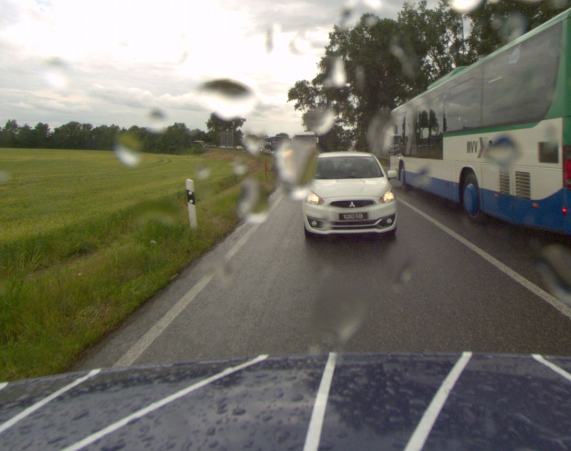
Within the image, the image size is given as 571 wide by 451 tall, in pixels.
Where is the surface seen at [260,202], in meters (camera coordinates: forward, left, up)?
(12.45, 0.69, 0.76)

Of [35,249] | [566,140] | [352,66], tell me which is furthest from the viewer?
[352,66]

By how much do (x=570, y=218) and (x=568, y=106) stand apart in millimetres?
1303

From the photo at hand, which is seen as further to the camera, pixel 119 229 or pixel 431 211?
pixel 119 229

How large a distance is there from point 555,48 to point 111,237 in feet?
37.1

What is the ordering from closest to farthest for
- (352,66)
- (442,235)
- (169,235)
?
(169,235)
(442,235)
(352,66)

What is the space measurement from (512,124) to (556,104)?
0.79m

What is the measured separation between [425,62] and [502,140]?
7649 centimetres

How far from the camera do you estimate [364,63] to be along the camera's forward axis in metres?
67.7

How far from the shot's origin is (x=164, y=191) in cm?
2213

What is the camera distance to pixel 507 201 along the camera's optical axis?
567 centimetres

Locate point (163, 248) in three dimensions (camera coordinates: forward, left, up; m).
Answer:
(6.42, 1.78, -0.30)

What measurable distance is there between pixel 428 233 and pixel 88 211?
11920 mm

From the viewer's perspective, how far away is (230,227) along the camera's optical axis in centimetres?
867

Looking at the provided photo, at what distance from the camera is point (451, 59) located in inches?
2628

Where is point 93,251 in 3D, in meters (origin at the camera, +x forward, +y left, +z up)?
(10.10, 4.36, -0.50)

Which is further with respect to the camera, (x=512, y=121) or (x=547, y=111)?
(x=512, y=121)

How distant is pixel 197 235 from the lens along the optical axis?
783 cm

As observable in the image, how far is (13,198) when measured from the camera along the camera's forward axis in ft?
63.7

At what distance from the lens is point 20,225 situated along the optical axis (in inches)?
491

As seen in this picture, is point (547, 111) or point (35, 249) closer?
point (547, 111)

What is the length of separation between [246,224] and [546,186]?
250 inches

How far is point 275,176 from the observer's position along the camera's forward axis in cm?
2103
